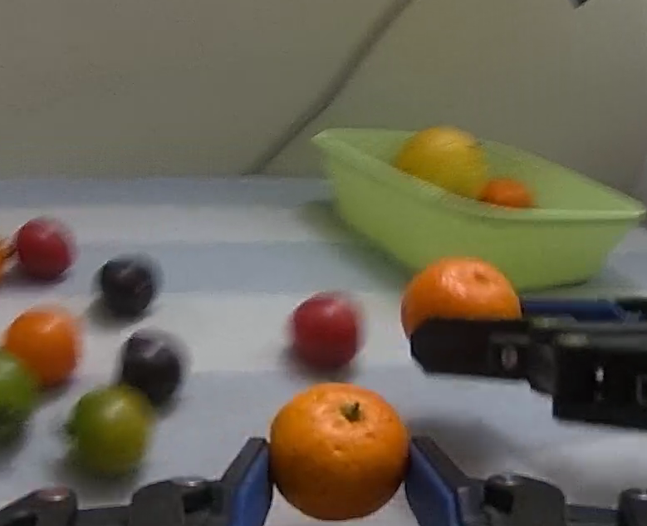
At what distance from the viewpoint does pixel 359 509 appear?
13.3cm

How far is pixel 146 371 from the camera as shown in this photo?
8.02 inches

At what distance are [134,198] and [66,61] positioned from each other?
11.3cm

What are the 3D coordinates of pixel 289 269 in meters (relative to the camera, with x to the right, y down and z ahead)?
(-0.018, 0.003, 0.327)

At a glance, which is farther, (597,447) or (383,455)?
(597,447)

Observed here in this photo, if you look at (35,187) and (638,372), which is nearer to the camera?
(638,372)

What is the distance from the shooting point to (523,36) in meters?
0.501

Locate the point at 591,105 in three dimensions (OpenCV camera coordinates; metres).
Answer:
(0.264, -0.161, 0.562)

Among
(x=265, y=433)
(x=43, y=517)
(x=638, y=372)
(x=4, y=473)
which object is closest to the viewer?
(x=43, y=517)

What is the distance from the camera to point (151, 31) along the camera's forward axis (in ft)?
1.315

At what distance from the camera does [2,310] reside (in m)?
0.247

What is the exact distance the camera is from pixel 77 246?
314 mm

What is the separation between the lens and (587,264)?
0.358 metres

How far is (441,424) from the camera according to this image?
22.8 centimetres

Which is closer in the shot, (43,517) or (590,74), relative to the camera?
(43,517)

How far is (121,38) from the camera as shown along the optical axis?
1.299 ft

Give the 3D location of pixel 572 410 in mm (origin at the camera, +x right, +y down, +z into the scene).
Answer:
(58, 34, 133)

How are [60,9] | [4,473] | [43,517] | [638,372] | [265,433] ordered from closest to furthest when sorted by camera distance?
[43,517]
[638,372]
[4,473]
[265,433]
[60,9]

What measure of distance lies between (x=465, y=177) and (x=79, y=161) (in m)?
0.274

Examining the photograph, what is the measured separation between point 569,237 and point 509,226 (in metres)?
0.052

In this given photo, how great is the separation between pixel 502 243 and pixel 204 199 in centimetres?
20.2

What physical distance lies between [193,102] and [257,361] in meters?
0.257

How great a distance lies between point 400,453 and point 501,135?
0.460m
